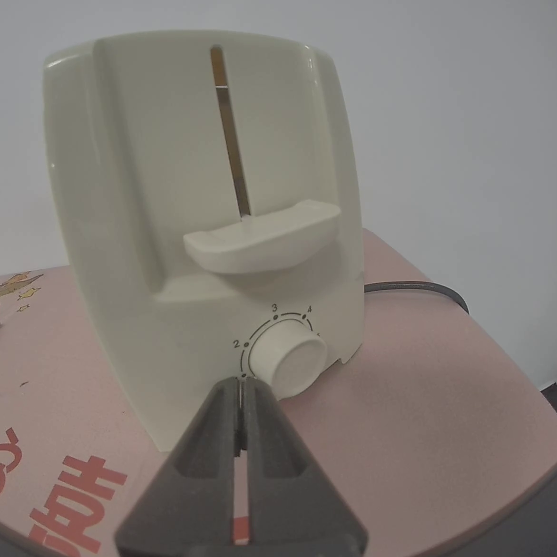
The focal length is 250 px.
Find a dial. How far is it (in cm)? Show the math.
Location: (287, 362)
Edges: (265, 383), (311, 331)
Size in the image = sqrt((311 - 265)**2 + (383 - 331)**2) = 69 px
Real size ~ 2.5 cm
Depth = focal length * real size / size in the image = 250 * 2.5 / 69 = 9.1 cm
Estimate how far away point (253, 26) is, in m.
0.26
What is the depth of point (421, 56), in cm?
24.5
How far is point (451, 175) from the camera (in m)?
0.30
